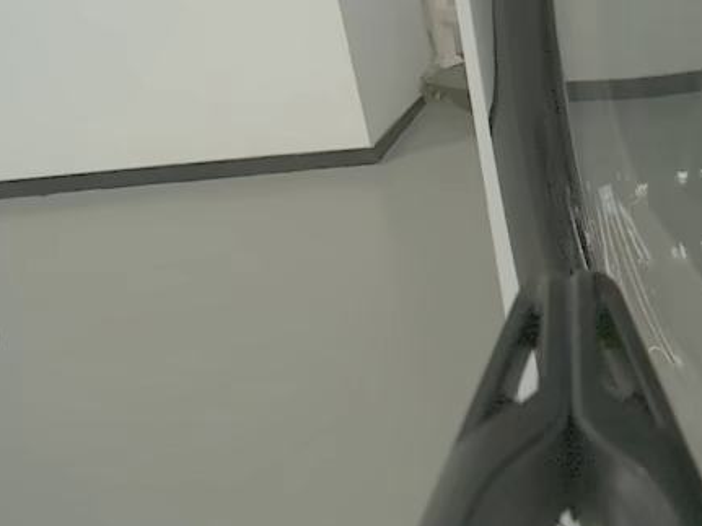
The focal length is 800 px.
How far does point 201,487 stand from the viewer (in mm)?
868

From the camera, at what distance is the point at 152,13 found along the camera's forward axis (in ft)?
5.08

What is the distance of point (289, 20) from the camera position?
1475 mm

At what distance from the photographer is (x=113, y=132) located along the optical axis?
1693 millimetres

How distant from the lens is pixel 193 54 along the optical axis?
5.135 feet

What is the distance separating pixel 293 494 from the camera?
2.698ft
